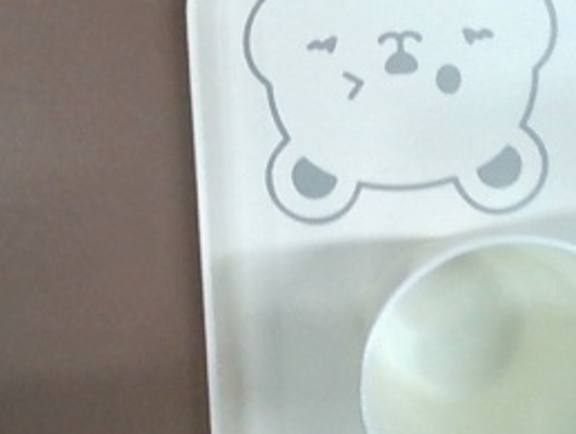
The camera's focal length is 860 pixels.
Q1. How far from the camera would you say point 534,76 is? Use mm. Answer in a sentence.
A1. The range from the camera to point 534,76 is 292 mm.

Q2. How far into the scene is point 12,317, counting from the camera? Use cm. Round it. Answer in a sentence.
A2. Point 12,317 has a depth from the camera of 30 cm.

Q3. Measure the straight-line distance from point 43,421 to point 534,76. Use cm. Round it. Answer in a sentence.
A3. distance from point 43,421 to point 534,76 is roughly 21 cm

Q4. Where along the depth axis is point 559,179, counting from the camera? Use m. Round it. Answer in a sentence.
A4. The depth of point 559,179 is 0.29 m.

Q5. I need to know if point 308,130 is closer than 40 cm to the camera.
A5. Yes.

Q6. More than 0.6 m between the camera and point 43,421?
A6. No.

